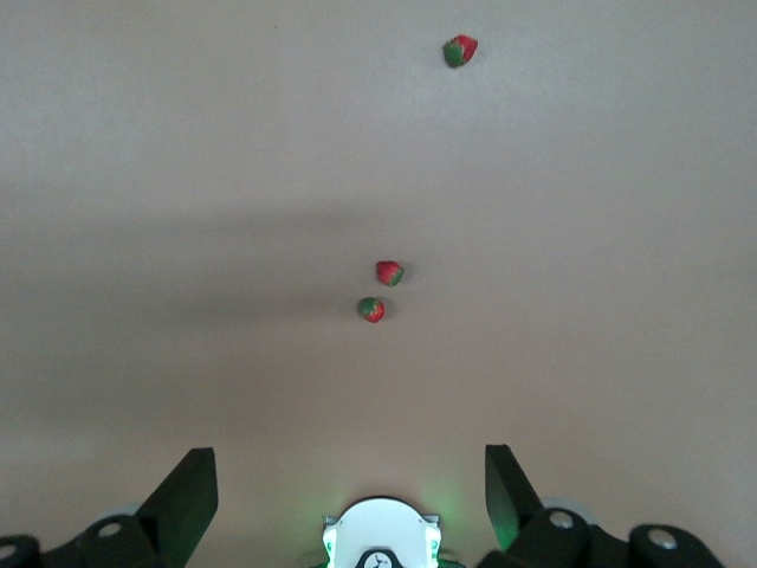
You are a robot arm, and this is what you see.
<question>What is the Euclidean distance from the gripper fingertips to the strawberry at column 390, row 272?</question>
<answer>It measures 43.3 centimeters.</answer>
